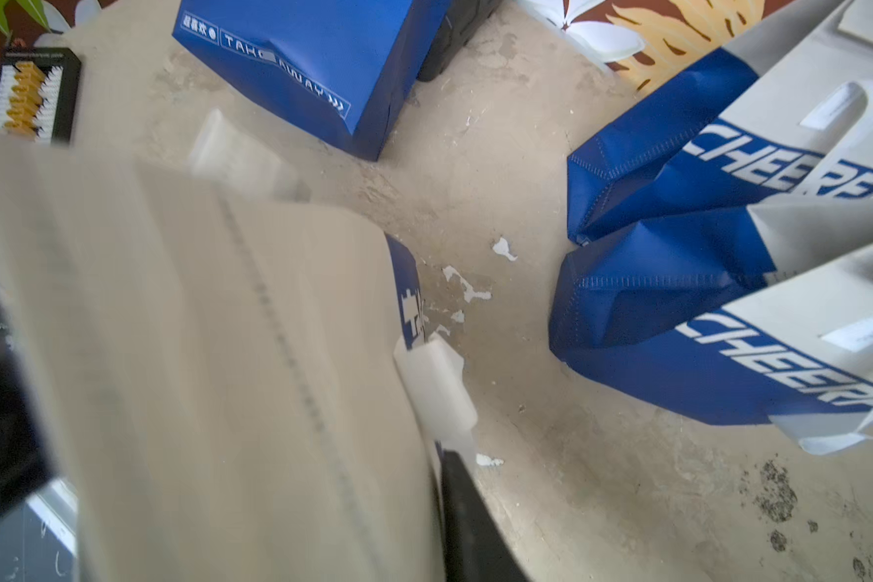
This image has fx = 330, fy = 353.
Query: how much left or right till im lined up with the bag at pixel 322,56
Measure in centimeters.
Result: 6.7 left
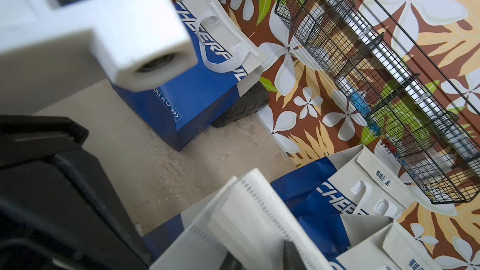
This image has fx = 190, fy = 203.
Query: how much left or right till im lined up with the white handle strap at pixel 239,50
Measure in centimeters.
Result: 4.5 left
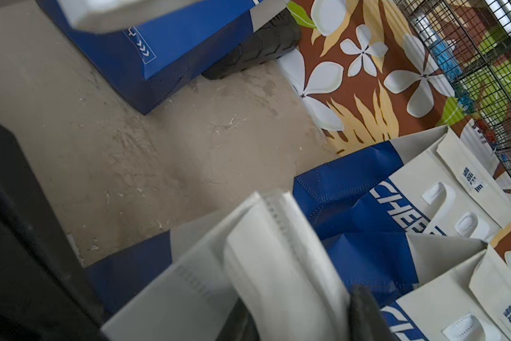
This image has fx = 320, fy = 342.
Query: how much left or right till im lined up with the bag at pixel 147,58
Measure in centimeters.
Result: 14.9 left
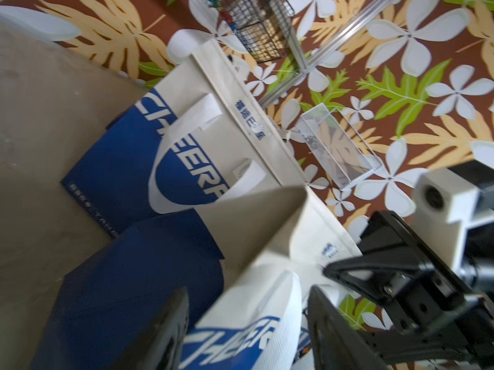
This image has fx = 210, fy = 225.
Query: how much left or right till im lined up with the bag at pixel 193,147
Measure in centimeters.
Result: 7.1 left
